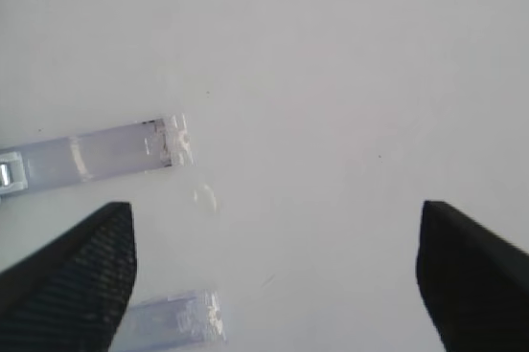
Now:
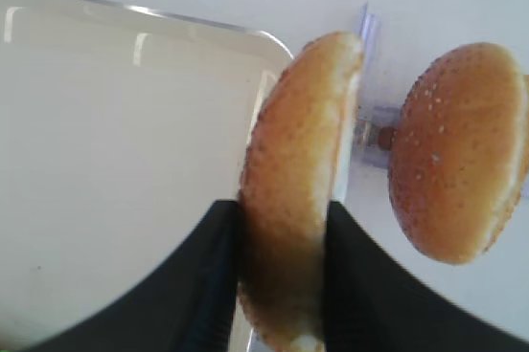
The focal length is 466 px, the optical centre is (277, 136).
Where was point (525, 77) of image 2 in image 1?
out of view
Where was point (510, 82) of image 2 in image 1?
out of view
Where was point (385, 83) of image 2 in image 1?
out of view
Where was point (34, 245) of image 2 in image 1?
out of view
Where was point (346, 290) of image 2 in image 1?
on the gripper
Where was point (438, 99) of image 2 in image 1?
out of view
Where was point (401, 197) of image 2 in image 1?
out of view
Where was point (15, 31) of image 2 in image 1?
out of view
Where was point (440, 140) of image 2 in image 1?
out of view
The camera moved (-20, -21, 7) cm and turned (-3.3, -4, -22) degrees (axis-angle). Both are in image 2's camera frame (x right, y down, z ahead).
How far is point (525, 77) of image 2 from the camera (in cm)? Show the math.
Same point in image 1: out of view, so can't triangulate
Estimated depth ≈ 17.0 cm
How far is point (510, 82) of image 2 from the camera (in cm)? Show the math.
Same point in image 1: out of view, so can't triangulate
Estimated depth ≈ 16.5 cm
